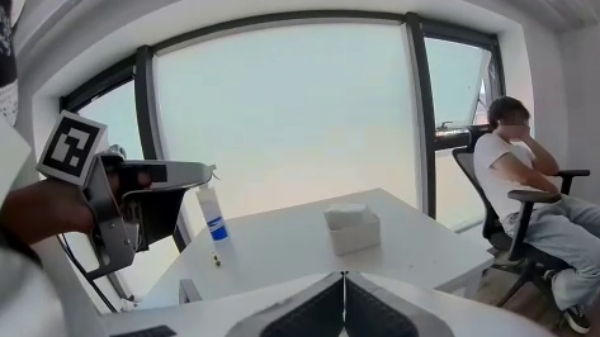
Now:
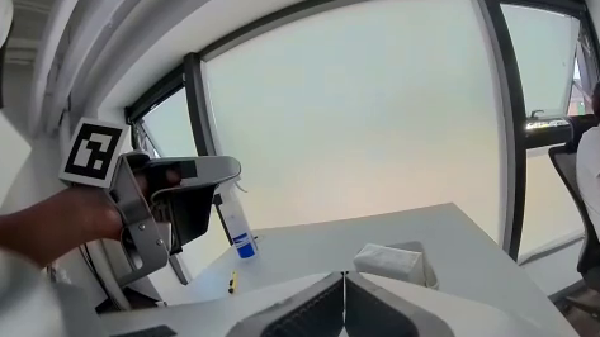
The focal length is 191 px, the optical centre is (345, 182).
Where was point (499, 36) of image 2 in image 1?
[419, 62]
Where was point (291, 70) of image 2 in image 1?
[244, 75]
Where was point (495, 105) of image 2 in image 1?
[411, 117]
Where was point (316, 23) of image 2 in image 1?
[271, 36]
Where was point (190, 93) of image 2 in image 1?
[140, 86]
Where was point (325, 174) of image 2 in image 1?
[272, 171]
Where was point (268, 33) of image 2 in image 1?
[225, 37]
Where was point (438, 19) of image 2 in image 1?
[373, 46]
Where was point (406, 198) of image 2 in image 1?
[342, 190]
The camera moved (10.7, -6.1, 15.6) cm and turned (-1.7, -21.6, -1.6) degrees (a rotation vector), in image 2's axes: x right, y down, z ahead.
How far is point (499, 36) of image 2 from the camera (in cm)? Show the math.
Same point in image 1: (419, 62)
Lens distortion: too large to triangulate
Estimated depth: about 62.2 cm
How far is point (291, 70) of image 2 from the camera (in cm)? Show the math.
Same point in image 1: (244, 75)
Lens distortion: too large to triangulate
Estimated depth: about 88.9 cm
